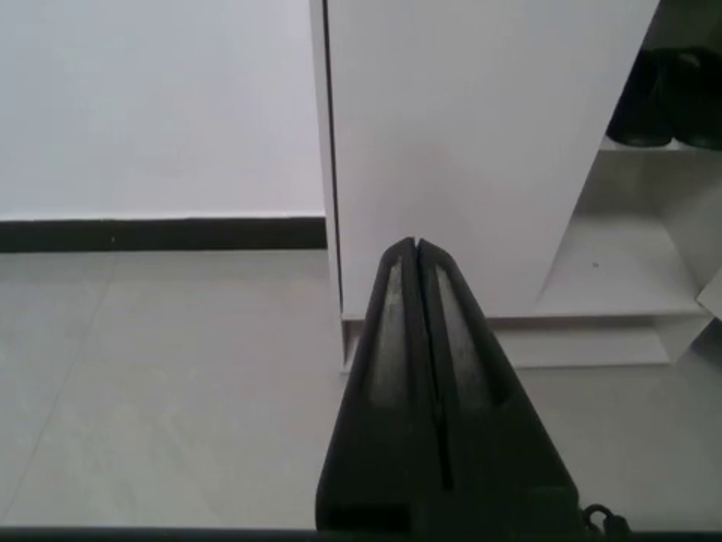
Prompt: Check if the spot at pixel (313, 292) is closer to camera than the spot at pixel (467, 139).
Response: No.

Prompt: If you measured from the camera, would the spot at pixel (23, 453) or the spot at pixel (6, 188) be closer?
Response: I'd say the spot at pixel (23, 453).

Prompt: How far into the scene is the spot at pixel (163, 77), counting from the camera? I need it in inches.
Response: Its depth is about 22.1 inches.

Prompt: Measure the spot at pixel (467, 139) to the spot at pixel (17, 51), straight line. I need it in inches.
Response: It's about 19.9 inches.

